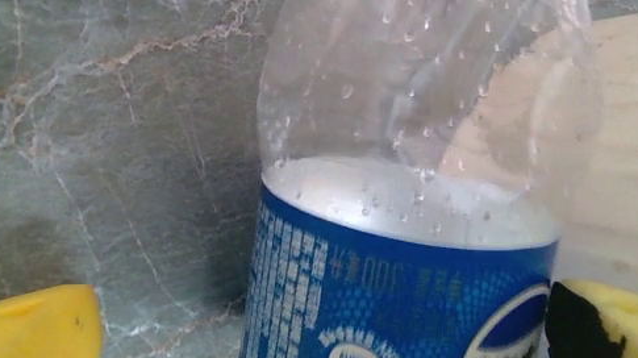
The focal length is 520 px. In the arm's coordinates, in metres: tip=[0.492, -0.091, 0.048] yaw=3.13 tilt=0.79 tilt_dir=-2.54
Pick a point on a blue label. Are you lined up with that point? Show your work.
Blue label: pixel (382, 333)
Spot straight below the gripper: (319, 308)
Error right in the picture ≈ -0.004 m
Error up in the picture ≈ 0.003 m
Picture right, in the arm's axes = (cos(yaw), sin(yaw)) = (cos(3.13), sin(3.13)) = (-1.000, 0.012)
Picture up, in the arm's axes = (-sin(yaw), cos(yaw)) = (-0.012, -1.000)
Move = error right × picture right + error up × picture up = -0.004 × (-1.000, 0.012) + 0.003 × (-0.012, -1.000) = (0.004, -0.003) m
Target = tip + move = (0.492, -0.091) + (0.004, -0.003) = (0.496, -0.094) m
Distance to move = √(0.004² + (-0.003)²) = 0.005 m
Lined up (within 0.02 m)? 0.005 < 0.02, so yes
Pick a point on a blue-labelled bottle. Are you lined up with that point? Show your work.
Blue-labelled bottle: pixel (403, 180)
Spot straight below the gripper: (319, 308)
Error right in the picture ≈ 0.003 m
Error up in the picture ≈ 0.025 m
Picture right, in the arm's axes = (cos(yaw), sin(yaw)) = (cos(3.13), sin(3.13)) = (-1.000, 0.012)
Picture up, in the arm's axes = (-sin(yaw), cos(yaw)) = (-0.012, -1.000)
Move = error right × picture right + error up × picture up = 0.003 × (-1.000, 0.012) + 0.025 × (-0.012, -1.000) = (-0.003, -0.025) m
Target = tip + move = (0.492, -0.091) + (-0.003, -0.025) = (0.489, -0.116) m
Distance to move = √((-0.003)² + (-0.025)²) = 0.025 m
Lined up (within 0.02 m)? 0.025 ≥ 0.02, so no
